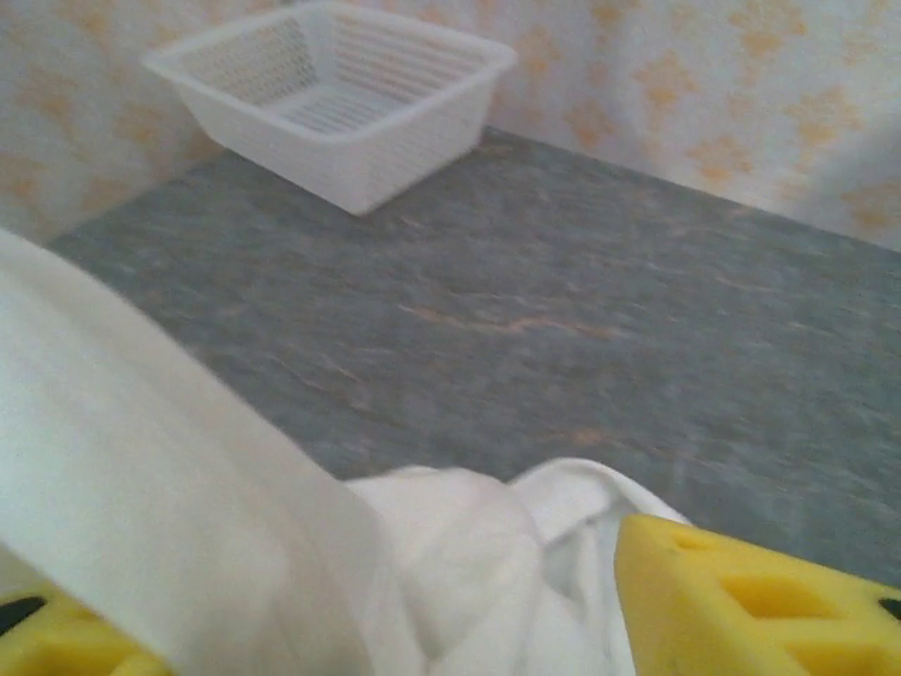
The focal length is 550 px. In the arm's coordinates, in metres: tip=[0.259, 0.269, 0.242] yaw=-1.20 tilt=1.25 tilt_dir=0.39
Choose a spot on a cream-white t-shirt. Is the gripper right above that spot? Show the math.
Cream-white t-shirt: pixel (465, 562)
Spot straight below the gripper: below the picture
Gap right in the picture ≈ -0.003 m
Gap up in the picture ≈ 0.063 m
Picture right, in the arm's axes = (cos(yaw), sin(yaw)) = (cos(-1.20), sin(-1.20)) = (0.362, -0.932)
Picture up, in the arm's axes = (-sin(yaw), cos(yaw)) = (0.932, 0.362)
Move = gap right · picture right + gap up · picture up = -0.003 · (0.362, -0.932) + 0.063 · (0.932, 0.362) = (0.058, 0.026) m
New position = tip + move = (0.259, 0.269) + (0.058, 0.026) = (0.317, 0.295) m
Length of the move = √(0.058² + 0.026²) = 0.064 m
Lined up (within 0.02 m)? 0.064 ≥ 0.02, so no
